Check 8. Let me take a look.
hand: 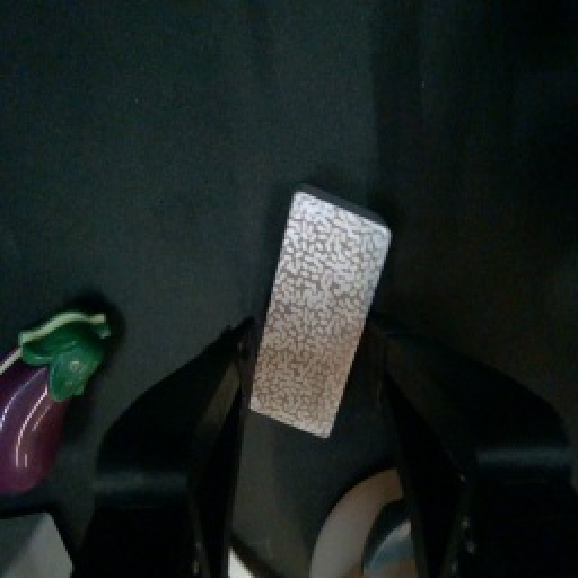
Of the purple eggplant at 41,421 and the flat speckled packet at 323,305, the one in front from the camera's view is the flat speckled packet.
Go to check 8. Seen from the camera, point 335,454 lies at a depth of nineteen centimetres.
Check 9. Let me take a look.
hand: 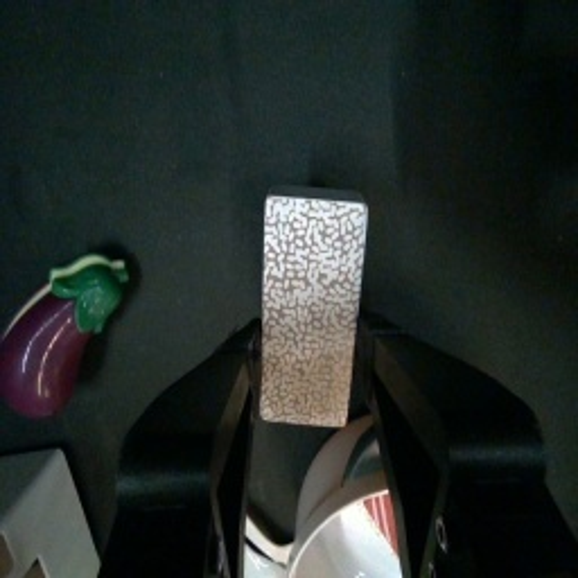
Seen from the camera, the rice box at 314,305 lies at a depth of thirteen centimetres.
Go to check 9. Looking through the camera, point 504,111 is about sixteen centimetres away.
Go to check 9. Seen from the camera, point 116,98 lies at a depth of nineteen centimetres.
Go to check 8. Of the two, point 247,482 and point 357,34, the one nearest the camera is point 357,34.
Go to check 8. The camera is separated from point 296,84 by fourteen centimetres.
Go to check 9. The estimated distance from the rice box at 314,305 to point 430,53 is eleven centimetres.
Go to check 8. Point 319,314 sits fourteen centimetres from the camera.
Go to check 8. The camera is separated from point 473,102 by fourteen centimetres.
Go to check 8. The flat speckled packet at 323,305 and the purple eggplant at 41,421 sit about fifteen centimetres from each other.
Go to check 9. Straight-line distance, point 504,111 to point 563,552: fifteen centimetres.
